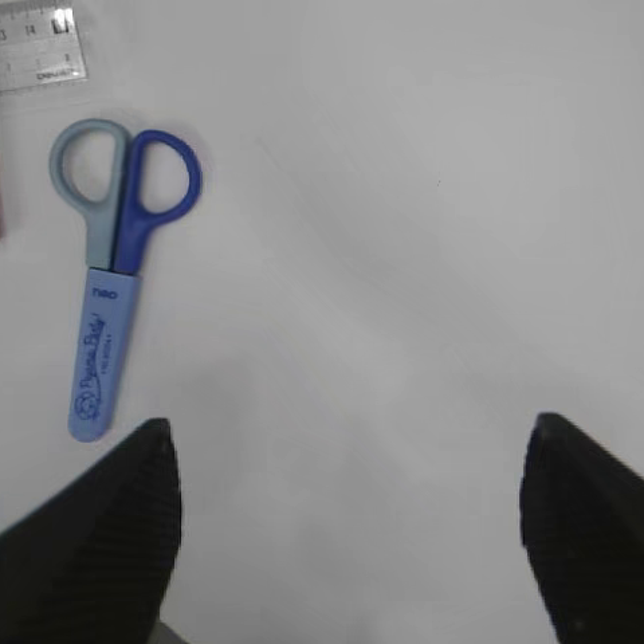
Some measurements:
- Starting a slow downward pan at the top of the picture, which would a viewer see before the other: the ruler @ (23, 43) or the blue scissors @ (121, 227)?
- The ruler.
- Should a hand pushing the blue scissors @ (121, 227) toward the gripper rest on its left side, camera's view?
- Yes.
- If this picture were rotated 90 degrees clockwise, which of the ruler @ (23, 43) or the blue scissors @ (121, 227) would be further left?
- The blue scissors.
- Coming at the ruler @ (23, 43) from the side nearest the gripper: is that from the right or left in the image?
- Right.
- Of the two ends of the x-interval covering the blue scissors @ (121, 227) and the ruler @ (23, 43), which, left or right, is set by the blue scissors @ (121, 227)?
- Right.
